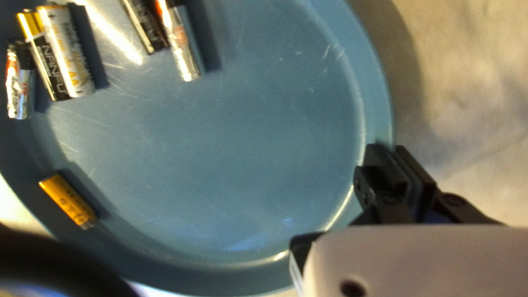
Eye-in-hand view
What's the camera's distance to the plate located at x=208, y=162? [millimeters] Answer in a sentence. The distance from the camera to the plate located at x=208, y=162 is 188 mm.
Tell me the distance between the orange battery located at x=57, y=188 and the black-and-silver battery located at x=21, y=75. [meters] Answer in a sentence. The 3D distance between the orange battery located at x=57, y=188 and the black-and-silver battery located at x=21, y=75 comes to 0.079 m.
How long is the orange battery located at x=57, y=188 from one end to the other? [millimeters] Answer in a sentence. Along its longest axis, the orange battery located at x=57, y=188 measures 46 mm.
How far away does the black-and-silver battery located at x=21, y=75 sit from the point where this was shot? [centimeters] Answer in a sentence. From where the picture was taken, the black-and-silver battery located at x=21, y=75 is about 17.0 cm away.
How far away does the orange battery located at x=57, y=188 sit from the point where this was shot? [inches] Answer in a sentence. The camera sees the orange battery located at x=57, y=188 at a depth of 8.0 in.
